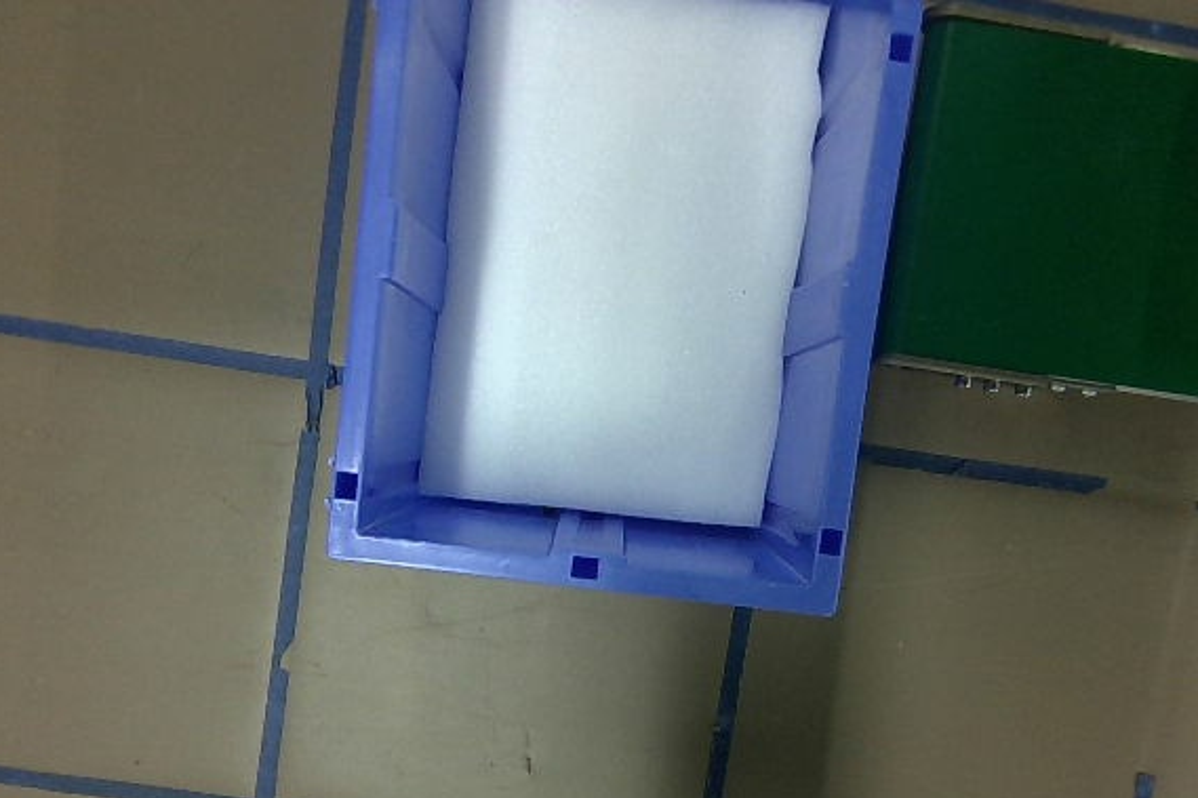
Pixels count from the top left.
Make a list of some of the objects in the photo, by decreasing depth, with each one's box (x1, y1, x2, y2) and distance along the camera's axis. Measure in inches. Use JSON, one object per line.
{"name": "white foam sheet", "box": [421, 0, 827, 526], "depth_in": 18.2}
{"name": "blue plastic bin", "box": [328, 0, 922, 615], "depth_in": 15.9}

